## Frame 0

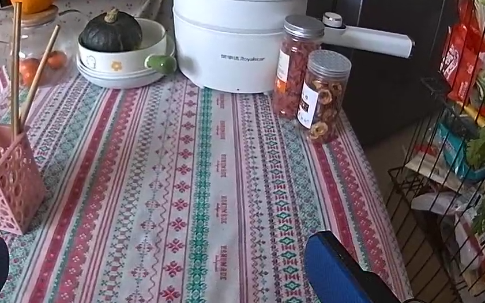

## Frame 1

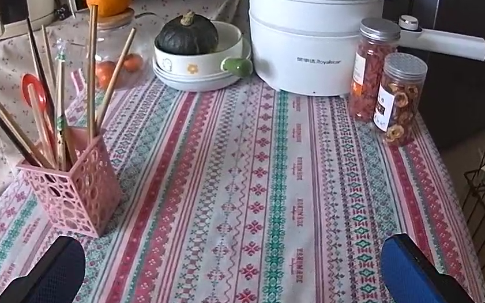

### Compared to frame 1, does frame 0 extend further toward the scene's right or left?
right

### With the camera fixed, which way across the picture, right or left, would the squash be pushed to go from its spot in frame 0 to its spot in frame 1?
right

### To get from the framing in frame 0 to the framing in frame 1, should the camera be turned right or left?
left

